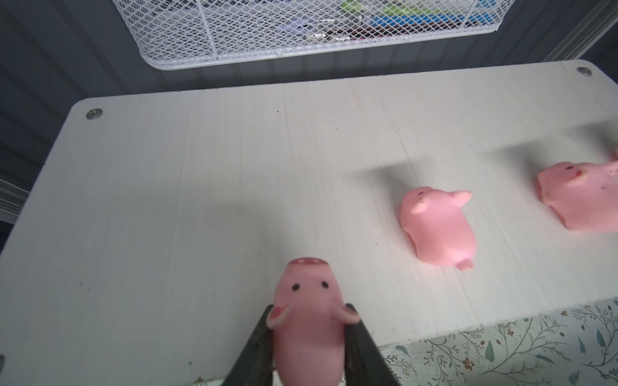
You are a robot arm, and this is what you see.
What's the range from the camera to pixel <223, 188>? I'd say 0.149 metres.
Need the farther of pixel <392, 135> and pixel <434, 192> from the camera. Pixel <392, 135> is deeper.
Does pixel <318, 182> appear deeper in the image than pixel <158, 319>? yep
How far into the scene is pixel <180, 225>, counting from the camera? About 0.137 metres from the camera.
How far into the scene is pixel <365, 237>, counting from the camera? Somewhere near 0.137 metres.
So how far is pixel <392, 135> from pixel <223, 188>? About 0.135 metres.
